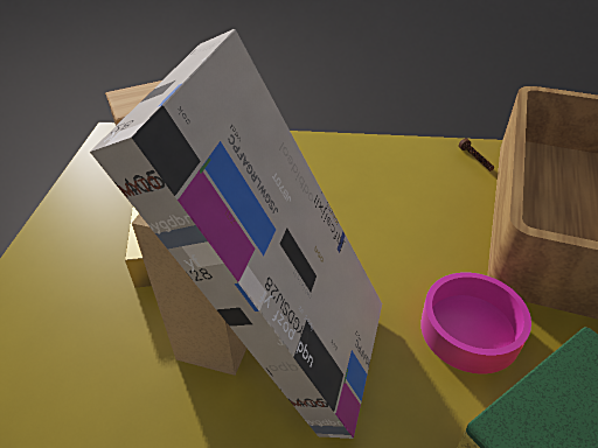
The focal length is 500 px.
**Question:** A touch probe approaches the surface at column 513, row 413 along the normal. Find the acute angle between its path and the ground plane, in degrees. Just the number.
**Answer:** 90

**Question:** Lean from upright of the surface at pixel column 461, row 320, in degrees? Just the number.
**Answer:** 90

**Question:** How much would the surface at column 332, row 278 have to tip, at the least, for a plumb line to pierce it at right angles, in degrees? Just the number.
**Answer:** 64

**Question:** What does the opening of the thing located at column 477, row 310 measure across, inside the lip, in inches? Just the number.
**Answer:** 2

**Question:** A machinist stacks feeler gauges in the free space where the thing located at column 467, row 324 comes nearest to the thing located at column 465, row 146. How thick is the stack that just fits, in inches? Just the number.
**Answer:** 6

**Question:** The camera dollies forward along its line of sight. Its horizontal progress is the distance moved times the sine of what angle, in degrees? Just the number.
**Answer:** 47

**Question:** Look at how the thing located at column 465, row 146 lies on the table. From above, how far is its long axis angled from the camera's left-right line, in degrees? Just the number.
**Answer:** 69

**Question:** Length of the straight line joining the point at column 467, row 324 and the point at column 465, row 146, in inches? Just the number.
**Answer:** 8

